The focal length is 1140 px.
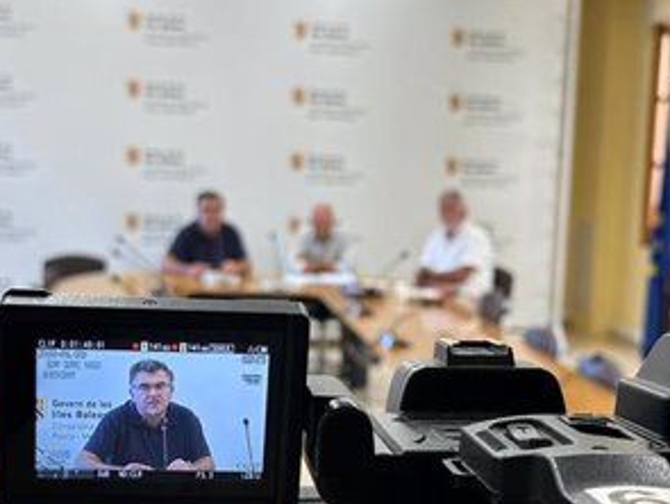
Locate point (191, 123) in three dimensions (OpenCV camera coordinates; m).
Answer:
(-0.98, -0.87, 7.79)

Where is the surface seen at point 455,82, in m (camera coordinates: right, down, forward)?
(0.85, -1.20, 8.09)

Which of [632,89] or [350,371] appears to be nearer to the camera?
[350,371]

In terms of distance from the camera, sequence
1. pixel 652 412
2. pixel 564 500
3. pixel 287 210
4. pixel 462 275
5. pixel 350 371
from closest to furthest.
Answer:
pixel 564 500 → pixel 652 412 → pixel 350 371 → pixel 462 275 → pixel 287 210

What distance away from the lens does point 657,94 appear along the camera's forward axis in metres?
8.82

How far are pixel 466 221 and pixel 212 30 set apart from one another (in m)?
2.15

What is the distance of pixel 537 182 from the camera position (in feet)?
27.3

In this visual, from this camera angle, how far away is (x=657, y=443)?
61 centimetres

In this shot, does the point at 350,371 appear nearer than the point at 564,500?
No

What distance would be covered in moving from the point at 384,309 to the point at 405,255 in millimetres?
2361

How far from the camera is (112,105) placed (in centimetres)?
769

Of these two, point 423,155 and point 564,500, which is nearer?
point 564,500

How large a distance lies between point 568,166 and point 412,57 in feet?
4.62

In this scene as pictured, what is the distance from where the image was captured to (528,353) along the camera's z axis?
4638 millimetres

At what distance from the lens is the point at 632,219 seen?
9.05m

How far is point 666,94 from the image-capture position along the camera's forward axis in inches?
342

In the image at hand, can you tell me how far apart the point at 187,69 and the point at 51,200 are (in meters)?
1.28

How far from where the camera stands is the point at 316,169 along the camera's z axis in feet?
26.1

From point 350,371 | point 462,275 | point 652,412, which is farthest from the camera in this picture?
point 462,275

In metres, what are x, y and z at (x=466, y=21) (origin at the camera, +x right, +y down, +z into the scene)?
(0.92, -1.62, 8.03)

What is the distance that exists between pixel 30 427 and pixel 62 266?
19.0 feet

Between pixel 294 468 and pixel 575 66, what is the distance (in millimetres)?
7868

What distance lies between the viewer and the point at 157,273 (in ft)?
21.9
